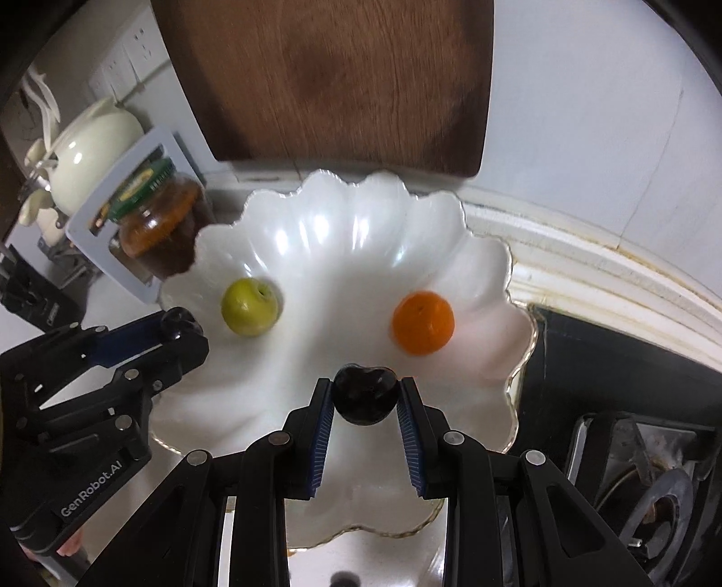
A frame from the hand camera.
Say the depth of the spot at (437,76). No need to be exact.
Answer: 116 mm
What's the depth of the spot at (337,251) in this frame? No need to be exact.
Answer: 259 mm
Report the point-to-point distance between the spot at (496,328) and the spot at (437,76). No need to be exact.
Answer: 164 mm
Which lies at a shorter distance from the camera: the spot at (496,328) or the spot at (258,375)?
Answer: the spot at (496,328)
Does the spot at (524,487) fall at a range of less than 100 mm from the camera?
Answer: yes
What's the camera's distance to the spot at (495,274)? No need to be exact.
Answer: 176 mm
